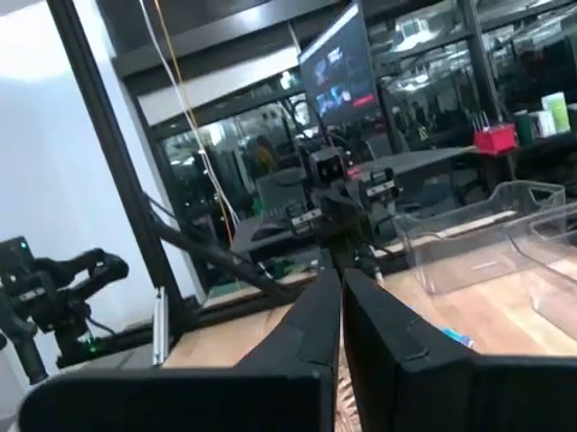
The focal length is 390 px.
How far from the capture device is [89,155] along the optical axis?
3.242 metres

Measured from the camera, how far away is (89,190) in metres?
3.194

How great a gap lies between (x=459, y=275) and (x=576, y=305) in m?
0.165

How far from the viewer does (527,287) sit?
1.775ft

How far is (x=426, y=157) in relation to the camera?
49.95 inches

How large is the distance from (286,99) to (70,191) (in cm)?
196.5

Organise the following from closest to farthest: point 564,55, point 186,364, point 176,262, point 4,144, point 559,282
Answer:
point 559,282 < point 186,364 < point 176,262 < point 4,144 < point 564,55

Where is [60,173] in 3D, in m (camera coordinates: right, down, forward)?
(-1.754, -0.329, 3.031)

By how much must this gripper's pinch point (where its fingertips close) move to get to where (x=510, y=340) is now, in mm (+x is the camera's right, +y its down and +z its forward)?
(245, 126, 333)

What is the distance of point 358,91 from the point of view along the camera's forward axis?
1231 mm

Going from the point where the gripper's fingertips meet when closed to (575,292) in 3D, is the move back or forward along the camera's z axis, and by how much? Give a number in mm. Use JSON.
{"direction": "forward", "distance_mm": 382}

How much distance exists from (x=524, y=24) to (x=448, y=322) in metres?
3.846

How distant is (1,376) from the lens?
2402 mm

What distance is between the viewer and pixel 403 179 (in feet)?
3.887

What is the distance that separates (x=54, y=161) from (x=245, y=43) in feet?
6.002

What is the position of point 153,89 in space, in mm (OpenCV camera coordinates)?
(-1251, -1174, 3628)

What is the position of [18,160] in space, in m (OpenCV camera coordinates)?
(-1.922, -0.398, 2.805)

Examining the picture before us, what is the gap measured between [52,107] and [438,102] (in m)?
3.275

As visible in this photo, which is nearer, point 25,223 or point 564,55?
point 25,223

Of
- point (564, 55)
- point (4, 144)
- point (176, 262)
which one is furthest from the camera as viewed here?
point (564, 55)

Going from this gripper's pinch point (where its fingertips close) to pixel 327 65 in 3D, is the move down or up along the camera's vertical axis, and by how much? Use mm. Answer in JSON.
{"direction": "up", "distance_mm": 561}

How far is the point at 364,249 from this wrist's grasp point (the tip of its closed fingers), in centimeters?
68.8

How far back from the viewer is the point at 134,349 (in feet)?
2.659

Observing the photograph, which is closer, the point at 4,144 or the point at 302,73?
the point at 302,73

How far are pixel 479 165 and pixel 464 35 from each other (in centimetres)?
161.2

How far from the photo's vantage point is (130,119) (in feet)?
11.950
